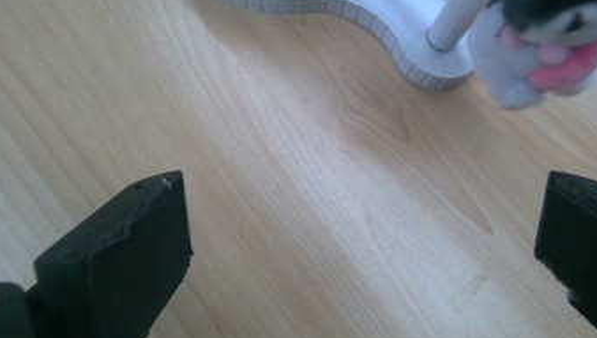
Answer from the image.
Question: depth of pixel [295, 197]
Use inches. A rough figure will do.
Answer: Approximately 9 inches

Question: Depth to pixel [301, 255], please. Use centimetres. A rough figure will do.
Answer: Approximately 21 centimetres

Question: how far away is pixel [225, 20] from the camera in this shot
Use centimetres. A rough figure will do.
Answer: Approximately 24 centimetres

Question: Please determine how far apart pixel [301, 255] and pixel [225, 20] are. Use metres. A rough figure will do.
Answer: Approximately 0.15 metres

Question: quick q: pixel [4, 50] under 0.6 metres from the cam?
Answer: Yes

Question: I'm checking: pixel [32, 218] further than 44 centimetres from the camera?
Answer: No

